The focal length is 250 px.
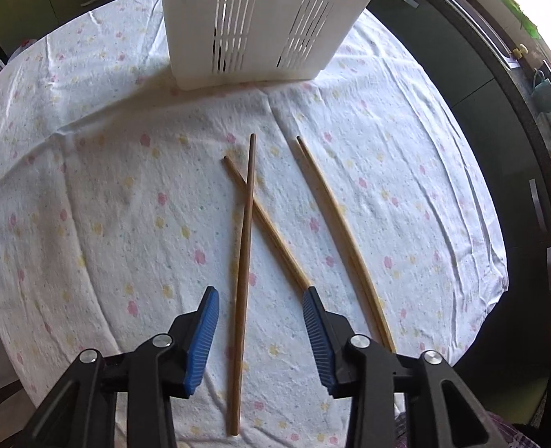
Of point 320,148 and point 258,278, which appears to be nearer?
point 258,278

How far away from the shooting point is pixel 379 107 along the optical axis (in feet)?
0.755

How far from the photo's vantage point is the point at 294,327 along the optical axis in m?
0.170

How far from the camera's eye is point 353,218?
0.196 meters

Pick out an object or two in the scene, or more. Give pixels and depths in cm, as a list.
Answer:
- white utensil holder (262, 27): 13.1 cm
- floral tablecloth (99, 218): 14.9 cm

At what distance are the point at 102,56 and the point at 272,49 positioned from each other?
7.10 inches

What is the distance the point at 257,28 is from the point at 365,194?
15.5cm

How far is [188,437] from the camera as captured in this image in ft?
0.433

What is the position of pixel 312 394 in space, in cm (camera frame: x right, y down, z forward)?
(3.1, 13.3, 16.3)

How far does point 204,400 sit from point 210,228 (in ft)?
0.415

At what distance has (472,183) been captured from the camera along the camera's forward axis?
0.253m

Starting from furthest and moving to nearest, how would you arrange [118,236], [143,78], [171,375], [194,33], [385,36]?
[385,36] > [143,78] > [118,236] > [194,33] > [171,375]

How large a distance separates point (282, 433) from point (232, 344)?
0.305ft

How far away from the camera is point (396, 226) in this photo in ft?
0.677

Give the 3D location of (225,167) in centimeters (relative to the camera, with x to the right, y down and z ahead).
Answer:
(-3.6, -4.2, 17.9)

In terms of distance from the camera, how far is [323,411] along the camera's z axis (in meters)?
0.162

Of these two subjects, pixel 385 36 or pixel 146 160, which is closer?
pixel 146 160

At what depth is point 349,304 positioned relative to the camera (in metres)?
0.183
